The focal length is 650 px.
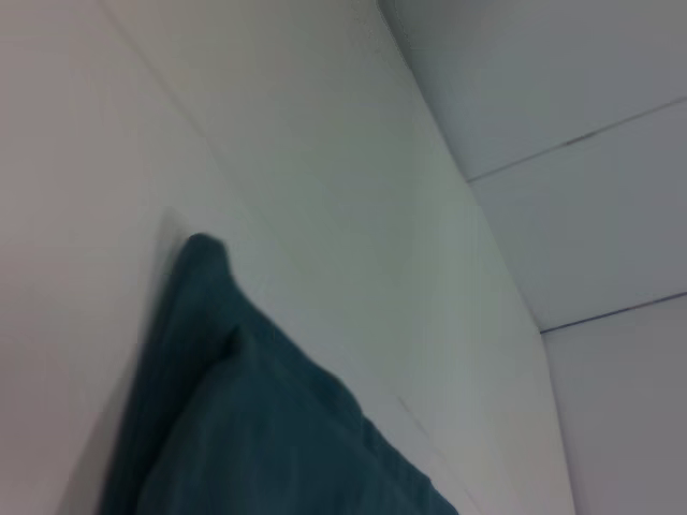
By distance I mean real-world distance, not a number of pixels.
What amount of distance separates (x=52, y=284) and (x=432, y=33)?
0.76 m

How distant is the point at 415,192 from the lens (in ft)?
2.38

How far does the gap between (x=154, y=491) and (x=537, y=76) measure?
2.718ft

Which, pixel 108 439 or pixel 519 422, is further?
pixel 519 422

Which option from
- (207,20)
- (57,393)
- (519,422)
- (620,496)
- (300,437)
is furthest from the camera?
(620,496)

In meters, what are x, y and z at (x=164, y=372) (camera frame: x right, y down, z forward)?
(-0.066, 0.043, 0.252)

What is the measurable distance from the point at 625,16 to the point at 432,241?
407 millimetres

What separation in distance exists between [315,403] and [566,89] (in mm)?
735

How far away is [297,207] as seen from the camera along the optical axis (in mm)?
425

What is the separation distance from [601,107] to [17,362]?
89.9 centimetres

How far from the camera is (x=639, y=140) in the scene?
95.4cm

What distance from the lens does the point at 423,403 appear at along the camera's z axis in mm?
522

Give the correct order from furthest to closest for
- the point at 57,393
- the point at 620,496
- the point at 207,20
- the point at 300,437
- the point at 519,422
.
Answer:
1. the point at 620,496
2. the point at 519,422
3. the point at 207,20
4. the point at 300,437
5. the point at 57,393

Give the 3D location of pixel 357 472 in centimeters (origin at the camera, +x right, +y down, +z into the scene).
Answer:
(1.2, 11.3, 35.2)

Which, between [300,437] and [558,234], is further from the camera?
[558,234]

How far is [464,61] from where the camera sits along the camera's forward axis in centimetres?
90.1

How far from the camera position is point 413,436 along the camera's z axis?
479 millimetres

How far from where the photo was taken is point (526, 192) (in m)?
1.03

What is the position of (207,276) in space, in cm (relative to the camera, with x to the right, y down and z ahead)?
(-5.7, 0.6, 29.0)

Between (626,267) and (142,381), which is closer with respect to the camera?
(142,381)

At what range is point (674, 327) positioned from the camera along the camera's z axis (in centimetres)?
111.0

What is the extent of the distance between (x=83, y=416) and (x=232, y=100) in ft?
0.76

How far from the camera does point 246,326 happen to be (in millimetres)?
309
